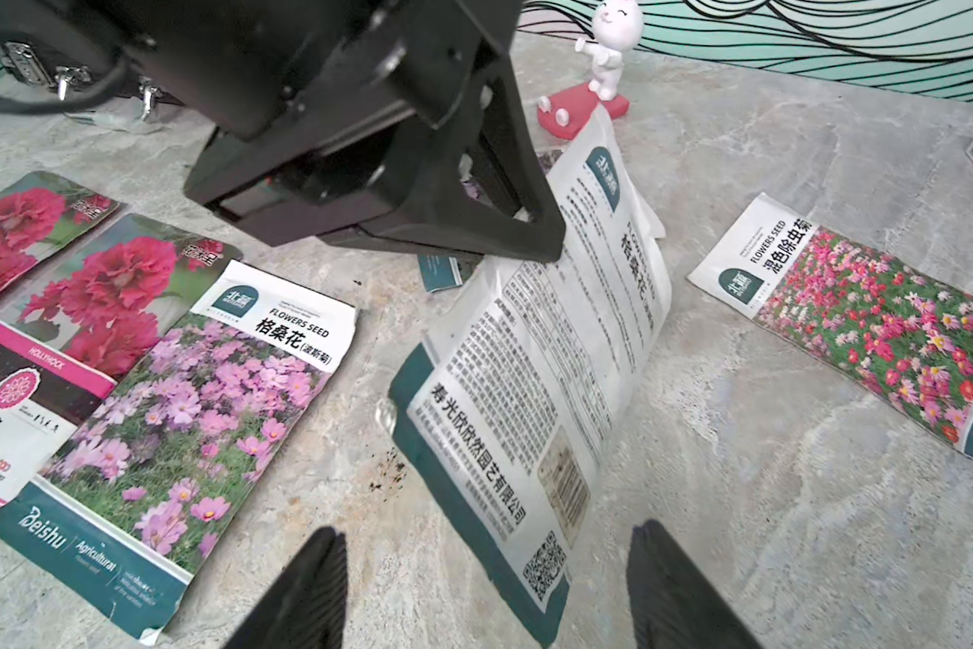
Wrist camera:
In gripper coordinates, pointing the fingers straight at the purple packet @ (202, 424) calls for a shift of 15 centimetres left and 11 centimetres down.
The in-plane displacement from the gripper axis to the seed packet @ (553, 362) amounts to 3 centimetres right and 2 centimetres down.
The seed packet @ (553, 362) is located 9 centimetres from the end effector's fingertips.
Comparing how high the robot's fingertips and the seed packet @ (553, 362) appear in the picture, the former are lower.
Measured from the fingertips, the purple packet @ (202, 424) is 23 centimetres away.
